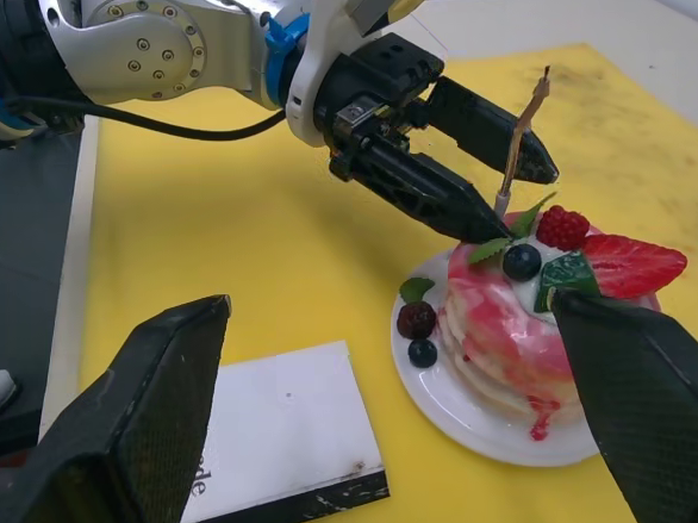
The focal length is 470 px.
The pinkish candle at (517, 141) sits 0.183 m from the camera.
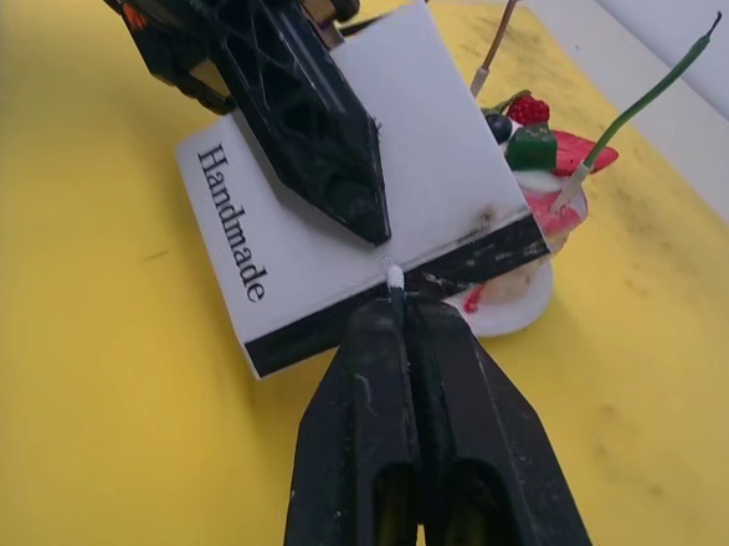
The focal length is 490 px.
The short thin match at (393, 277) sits 0.114 m from the camera.
